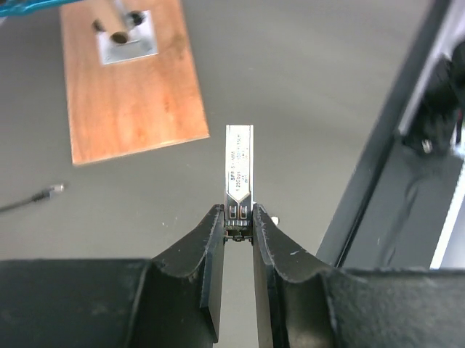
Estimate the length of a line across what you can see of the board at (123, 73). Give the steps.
Real span ≈ 22.5 cm
Edge pixels: (66, 86), (192, 59)
Span in pixels = sqrt((192 - 66)^2 + (86 - 59)^2) = 129 px
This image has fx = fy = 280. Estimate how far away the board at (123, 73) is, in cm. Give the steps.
Depth = focal length * real span / span in pixels = 280 * 22.5 / 129 = 48.8 cm
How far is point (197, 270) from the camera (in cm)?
6.6
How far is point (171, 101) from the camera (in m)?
0.48
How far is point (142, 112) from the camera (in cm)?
47.4
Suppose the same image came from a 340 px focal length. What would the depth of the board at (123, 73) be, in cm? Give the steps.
Depth = focal length * real span / span in pixels = 340 * 22.5 / 129 = 59.3 cm
